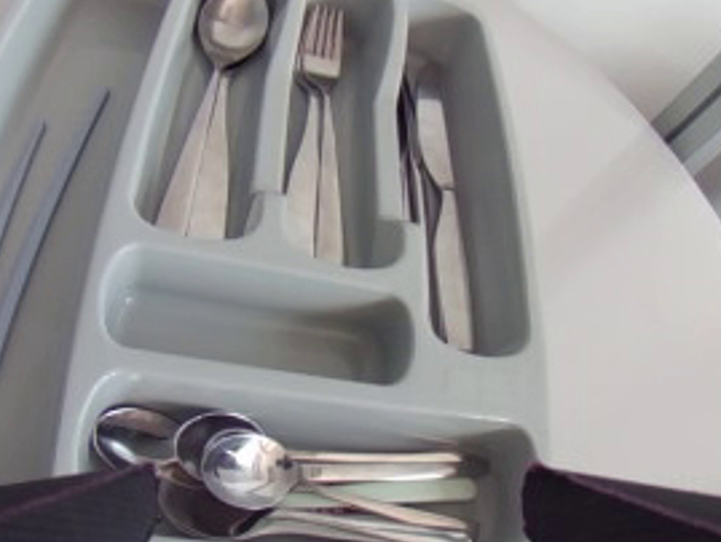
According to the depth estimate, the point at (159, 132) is eleven inches from the camera.
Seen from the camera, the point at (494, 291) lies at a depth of twelve inches.
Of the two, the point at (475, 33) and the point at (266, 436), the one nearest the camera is the point at (266, 436).
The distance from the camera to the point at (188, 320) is ten inches.
